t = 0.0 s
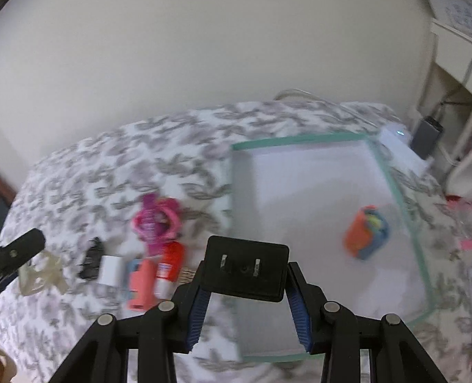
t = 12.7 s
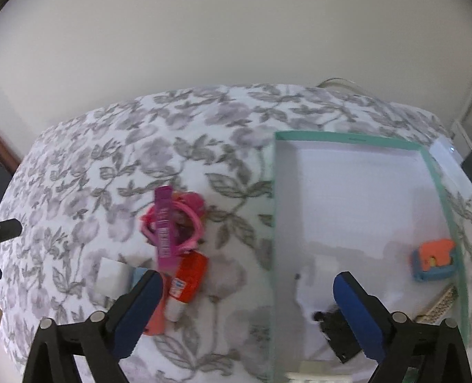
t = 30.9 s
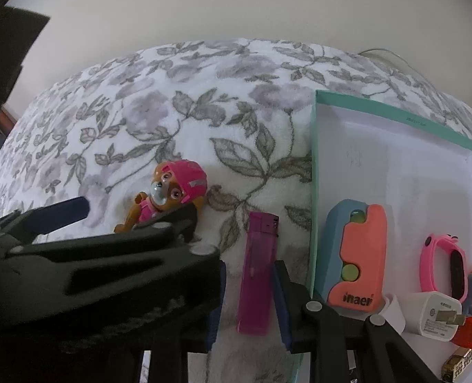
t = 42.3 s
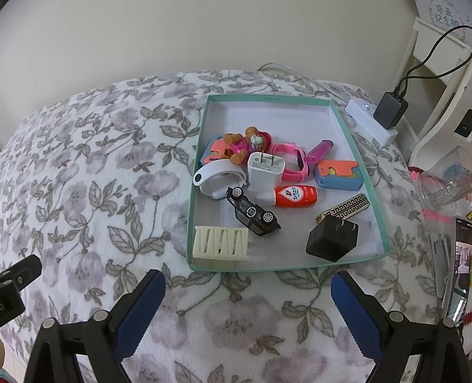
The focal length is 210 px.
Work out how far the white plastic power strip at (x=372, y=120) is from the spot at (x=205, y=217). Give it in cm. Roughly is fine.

around 35 cm

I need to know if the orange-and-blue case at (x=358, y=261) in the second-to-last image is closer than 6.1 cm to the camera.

no

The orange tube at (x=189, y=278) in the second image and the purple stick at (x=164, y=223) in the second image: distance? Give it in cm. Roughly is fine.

around 6 cm

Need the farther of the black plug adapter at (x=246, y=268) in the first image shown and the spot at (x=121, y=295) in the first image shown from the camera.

the spot at (x=121, y=295) in the first image shown

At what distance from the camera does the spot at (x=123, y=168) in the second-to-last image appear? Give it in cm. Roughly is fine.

around 19 cm

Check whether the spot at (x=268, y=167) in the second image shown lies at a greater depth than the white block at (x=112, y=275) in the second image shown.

yes

